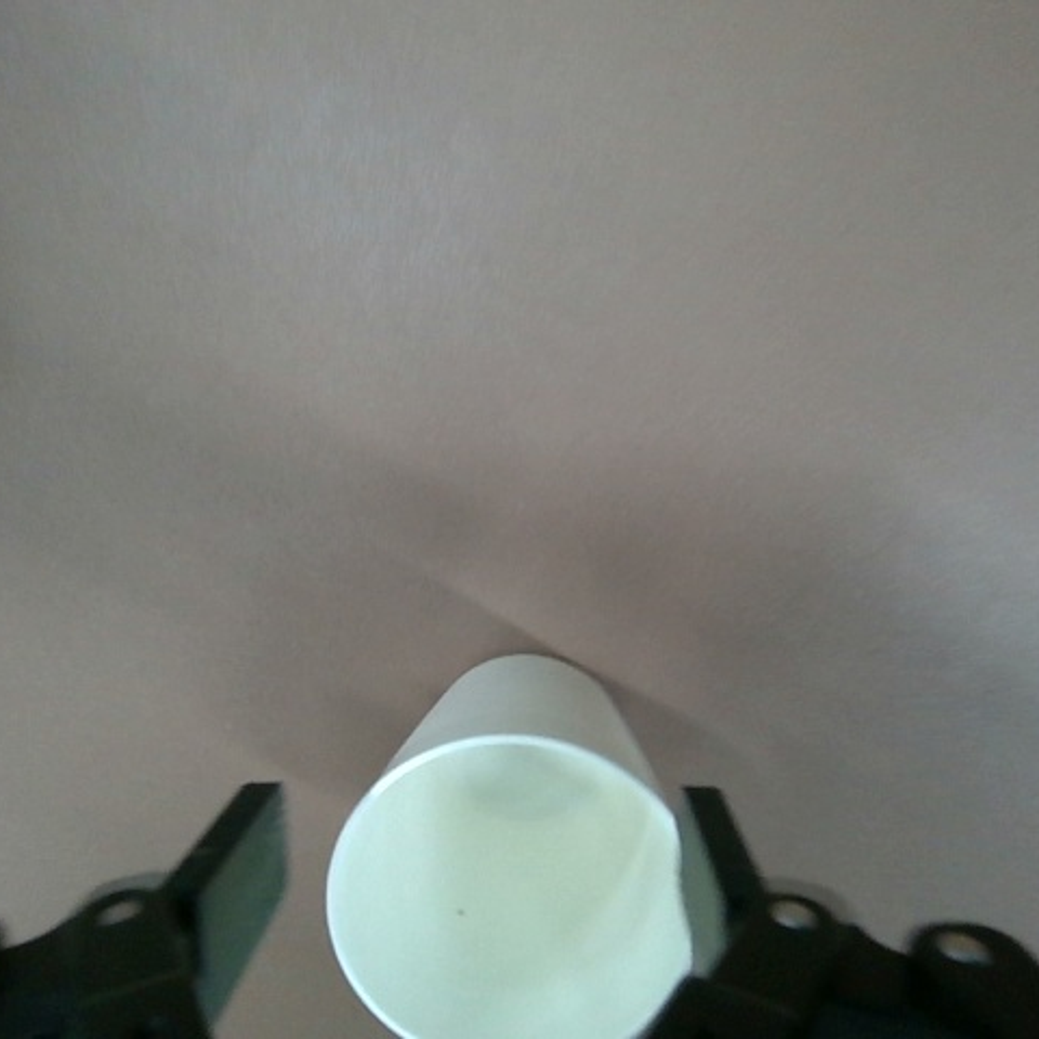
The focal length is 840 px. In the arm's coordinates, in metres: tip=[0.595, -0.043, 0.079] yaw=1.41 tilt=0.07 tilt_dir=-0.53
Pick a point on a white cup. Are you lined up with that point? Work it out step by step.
White cup: pixel (505, 871)
Spot straight below the gripper: (505, 696)
Error right in the image ≈ 0.000 m
Error up in the image ≈ -0.037 m
Image right, in the arm's axes = (cos(yaw), sin(yaw)) = (cos(1.41), sin(1.41)) = (0.160, 0.987)
Image up, in the arm's axes = (-sin(yaw), cos(yaw)) = (-0.987, 0.160)
Move = error right × image right + error up × image up = 0.000 × (0.160, 0.987) + (-0.037) × (-0.987, 0.160) = (0.037, -0.006) m
Target = tip + move = (0.595, -0.043) + (0.037, -0.006) = (0.632, -0.049) m
Length of the move = √(0.037² + (-0.006)²) = 0.037 m
Lined up (within 0.02 m)? 0.037 ≥ 0.02, so no
